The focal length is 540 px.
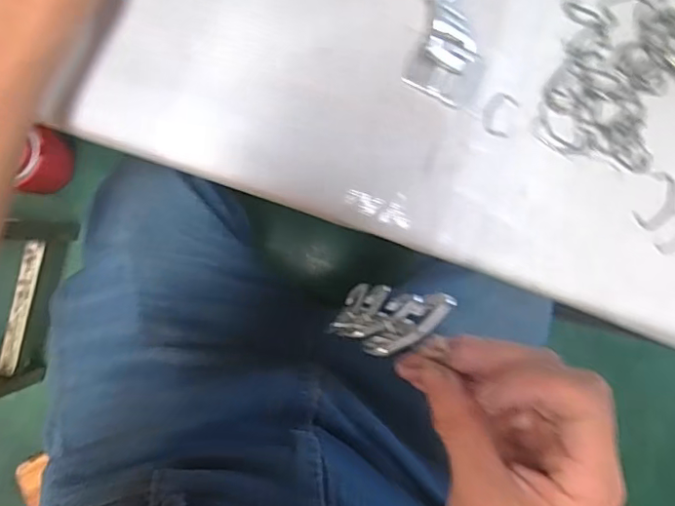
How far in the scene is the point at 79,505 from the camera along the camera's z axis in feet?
1.178

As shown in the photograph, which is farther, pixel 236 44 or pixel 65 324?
pixel 65 324

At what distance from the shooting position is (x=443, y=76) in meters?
0.357

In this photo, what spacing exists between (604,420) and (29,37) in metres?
0.314

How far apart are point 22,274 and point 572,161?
937 millimetres

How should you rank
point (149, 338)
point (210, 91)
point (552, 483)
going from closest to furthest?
point (552, 483) → point (210, 91) → point (149, 338)

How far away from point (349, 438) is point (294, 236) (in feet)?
2.477

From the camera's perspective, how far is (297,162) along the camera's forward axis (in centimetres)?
35.6

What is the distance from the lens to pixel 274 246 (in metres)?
1.124

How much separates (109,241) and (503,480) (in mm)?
380

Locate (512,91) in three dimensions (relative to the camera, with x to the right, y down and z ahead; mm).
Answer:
(118, -111, 366)

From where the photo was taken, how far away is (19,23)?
265mm

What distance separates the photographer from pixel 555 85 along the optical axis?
36.9cm

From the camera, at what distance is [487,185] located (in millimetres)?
366

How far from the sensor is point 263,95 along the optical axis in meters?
0.353

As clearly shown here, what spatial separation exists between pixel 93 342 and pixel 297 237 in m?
0.731

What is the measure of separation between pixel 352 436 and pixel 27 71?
0.310 meters

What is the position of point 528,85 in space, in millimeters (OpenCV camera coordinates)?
(129, -115, 366)

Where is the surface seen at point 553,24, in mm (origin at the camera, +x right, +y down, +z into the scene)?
(148, -157, 366)

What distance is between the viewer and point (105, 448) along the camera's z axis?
0.375m

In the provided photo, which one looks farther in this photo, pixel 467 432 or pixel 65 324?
pixel 65 324

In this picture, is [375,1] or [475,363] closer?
[475,363]

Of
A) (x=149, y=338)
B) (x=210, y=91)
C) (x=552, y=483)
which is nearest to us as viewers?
(x=552, y=483)
